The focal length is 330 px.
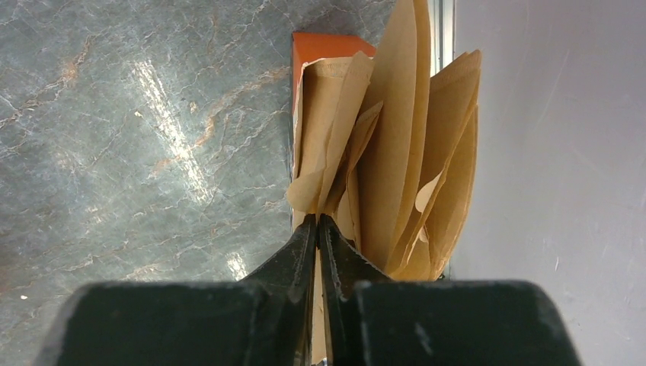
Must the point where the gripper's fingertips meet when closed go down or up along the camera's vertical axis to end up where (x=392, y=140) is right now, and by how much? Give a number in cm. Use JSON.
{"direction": "up", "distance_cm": 3.4}

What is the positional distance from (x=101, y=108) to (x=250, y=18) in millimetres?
149

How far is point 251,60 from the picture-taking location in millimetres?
267

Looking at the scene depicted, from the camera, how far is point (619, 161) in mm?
163

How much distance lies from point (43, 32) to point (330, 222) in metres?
0.27

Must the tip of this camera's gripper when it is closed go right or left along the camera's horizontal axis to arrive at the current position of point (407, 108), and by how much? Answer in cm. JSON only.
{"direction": "right", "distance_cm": 3.3}

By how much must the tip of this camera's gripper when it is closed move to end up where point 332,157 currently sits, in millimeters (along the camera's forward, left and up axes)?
(-17, -6, 28)

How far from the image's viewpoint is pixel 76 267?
365mm

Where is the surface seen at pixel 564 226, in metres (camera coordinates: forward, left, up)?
(0.214, -0.159, -0.028)

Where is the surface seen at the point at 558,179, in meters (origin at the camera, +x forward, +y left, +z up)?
(0.210, -0.152, 0.003)

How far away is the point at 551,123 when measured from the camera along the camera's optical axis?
0.674 feet

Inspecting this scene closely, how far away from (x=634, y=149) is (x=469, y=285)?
0.18m

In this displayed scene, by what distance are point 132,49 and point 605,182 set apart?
0.33 meters

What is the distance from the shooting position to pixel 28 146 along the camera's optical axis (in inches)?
11.37

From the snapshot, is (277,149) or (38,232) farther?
(38,232)

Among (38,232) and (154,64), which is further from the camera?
(38,232)

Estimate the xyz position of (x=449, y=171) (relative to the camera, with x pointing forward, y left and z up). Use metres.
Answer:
(0.134, -0.052, 0.005)

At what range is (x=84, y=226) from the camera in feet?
1.11

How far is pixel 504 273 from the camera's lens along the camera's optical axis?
1.025 feet

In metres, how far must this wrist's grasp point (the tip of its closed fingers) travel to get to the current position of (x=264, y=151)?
0.17

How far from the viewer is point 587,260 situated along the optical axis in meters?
0.20

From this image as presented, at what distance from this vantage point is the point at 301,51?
21.4cm

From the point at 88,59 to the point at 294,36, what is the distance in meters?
0.16

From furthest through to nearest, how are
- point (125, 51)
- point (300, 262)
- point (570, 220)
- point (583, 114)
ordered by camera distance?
1. point (125, 51)
2. point (570, 220)
3. point (583, 114)
4. point (300, 262)

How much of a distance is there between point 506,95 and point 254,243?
0.918ft

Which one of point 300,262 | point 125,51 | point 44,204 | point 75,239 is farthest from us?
point 75,239

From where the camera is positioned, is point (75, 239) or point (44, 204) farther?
point (75, 239)
